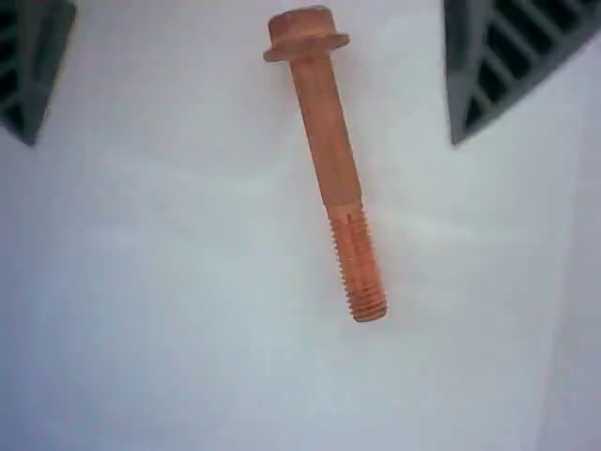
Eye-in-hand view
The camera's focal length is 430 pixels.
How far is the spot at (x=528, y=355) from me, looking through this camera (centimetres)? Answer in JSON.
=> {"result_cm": 22.3}
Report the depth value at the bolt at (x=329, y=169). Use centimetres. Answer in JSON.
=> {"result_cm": 20.0}
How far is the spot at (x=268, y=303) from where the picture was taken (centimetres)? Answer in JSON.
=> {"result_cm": 22.6}
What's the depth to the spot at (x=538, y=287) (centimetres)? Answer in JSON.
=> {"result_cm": 22.3}
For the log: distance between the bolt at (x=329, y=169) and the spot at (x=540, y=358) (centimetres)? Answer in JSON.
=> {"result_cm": 14.9}
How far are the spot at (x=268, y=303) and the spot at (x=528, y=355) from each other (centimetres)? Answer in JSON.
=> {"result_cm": 13.8}
